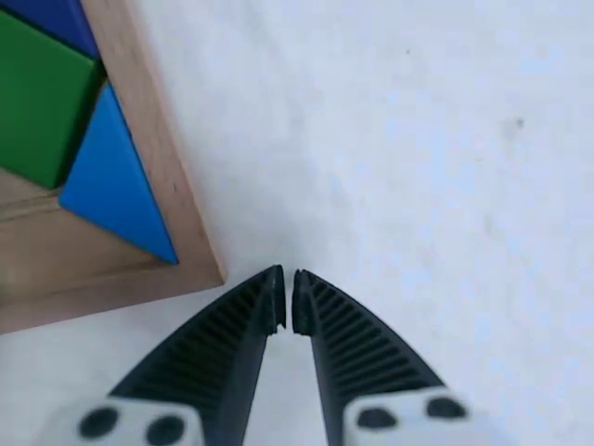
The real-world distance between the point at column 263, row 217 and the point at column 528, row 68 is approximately 8.0 centimeters.
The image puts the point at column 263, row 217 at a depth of 12.2 centimeters.
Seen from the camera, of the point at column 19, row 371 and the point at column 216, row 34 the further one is the point at column 19, row 371.
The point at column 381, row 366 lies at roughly 9.0 centimeters from the camera.
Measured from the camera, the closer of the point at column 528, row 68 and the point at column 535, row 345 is the point at column 528, row 68.
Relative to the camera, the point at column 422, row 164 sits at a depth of 11.5 centimeters.
